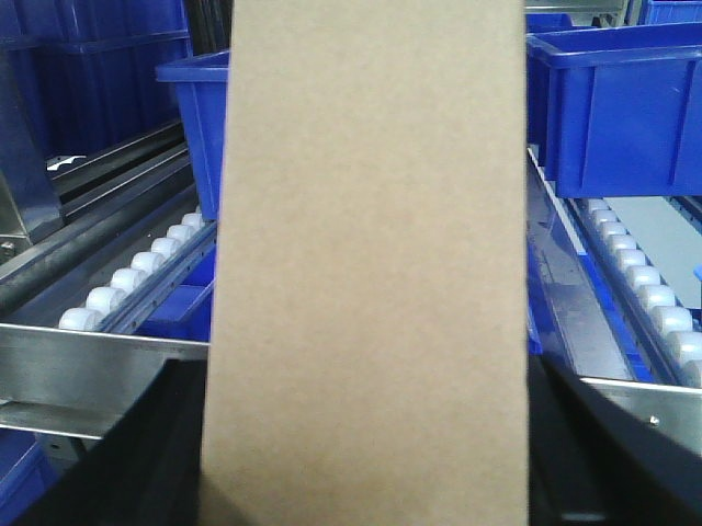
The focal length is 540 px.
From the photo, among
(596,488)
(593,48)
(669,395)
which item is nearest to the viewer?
(596,488)

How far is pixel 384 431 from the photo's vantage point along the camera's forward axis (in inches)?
3.32

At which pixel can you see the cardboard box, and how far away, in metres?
(368, 252), 0.085 metres

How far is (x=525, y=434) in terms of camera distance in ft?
0.274

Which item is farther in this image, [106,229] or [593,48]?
[593,48]

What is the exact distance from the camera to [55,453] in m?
0.580

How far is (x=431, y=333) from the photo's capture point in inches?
3.30

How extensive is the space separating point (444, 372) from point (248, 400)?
0.031m

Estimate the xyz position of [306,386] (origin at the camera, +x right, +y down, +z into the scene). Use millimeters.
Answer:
(-7, 22, 85)

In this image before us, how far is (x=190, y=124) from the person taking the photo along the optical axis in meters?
0.579

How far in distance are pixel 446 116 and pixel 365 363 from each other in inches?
1.62

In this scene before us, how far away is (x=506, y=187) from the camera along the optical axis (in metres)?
0.085

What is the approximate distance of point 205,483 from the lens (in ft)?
0.276

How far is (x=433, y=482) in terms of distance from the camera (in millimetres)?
83

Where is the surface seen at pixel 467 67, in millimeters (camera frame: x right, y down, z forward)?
(19, -29, 88)

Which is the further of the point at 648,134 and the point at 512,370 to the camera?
the point at 648,134

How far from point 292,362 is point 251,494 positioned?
21 millimetres

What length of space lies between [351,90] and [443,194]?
0.075ft
